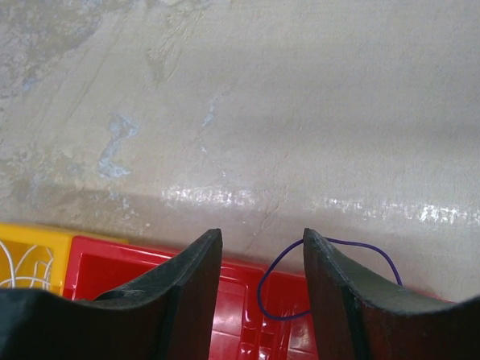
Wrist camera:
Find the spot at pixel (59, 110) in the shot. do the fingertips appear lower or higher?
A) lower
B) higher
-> A) lower
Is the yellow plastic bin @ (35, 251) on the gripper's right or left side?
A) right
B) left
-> B) left
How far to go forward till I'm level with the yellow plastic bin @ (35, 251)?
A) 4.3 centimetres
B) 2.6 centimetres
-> A) 4.3 centimetres
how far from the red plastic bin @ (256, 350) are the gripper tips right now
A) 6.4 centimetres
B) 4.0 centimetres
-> A) 6.4 centimetres
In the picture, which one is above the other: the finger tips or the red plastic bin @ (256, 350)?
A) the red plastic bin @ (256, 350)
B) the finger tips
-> B) the finger tips
